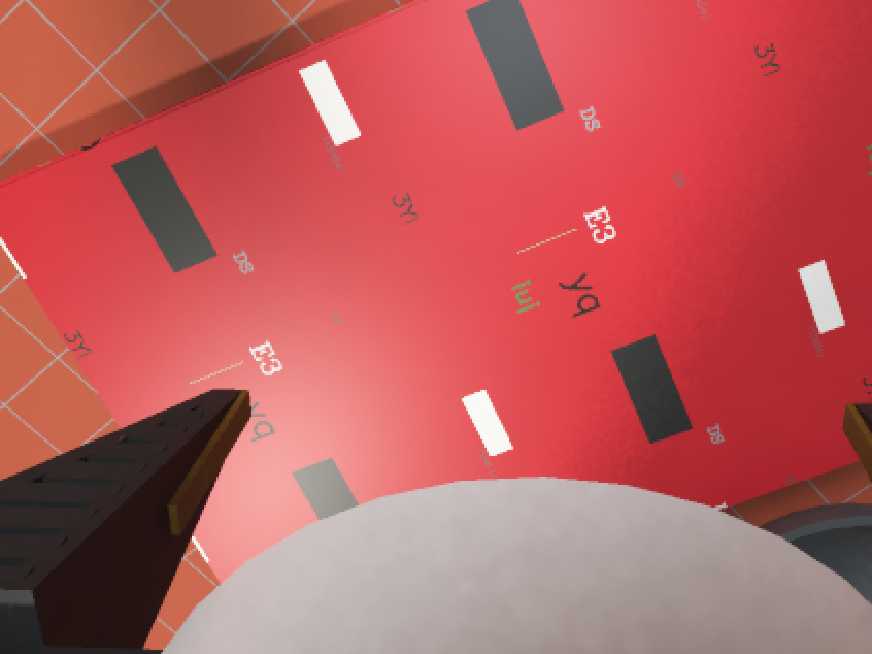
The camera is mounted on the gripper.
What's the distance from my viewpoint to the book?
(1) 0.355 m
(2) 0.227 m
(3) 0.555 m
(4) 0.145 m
(2)
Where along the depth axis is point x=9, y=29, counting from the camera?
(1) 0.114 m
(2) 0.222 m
(2)
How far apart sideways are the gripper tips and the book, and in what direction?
right: 0.004 m
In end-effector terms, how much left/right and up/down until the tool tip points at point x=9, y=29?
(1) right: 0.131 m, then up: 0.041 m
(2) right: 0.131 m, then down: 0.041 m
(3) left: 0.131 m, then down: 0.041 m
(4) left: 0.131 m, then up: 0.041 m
(4)
